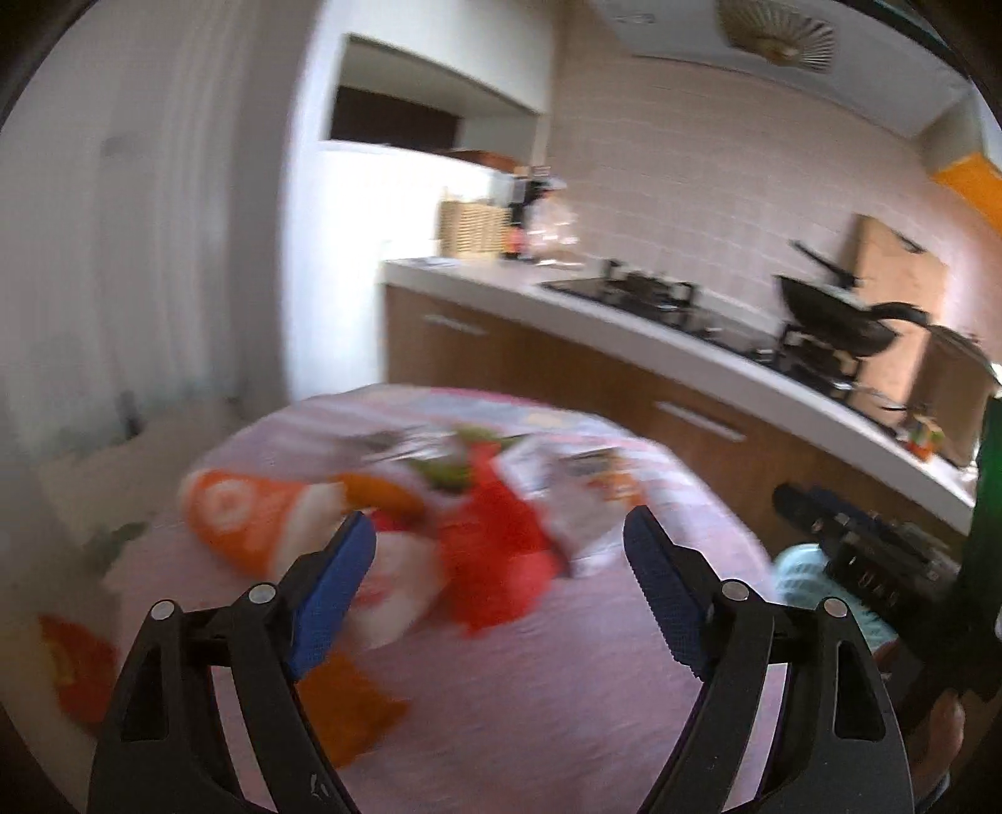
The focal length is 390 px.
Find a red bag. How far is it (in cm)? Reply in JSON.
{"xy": [499, 561], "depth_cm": 22.3}
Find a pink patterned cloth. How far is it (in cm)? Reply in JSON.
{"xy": [565, 707], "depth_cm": 19.2}
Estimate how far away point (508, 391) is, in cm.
72.3
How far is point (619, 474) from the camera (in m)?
0.350
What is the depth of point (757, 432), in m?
0.481
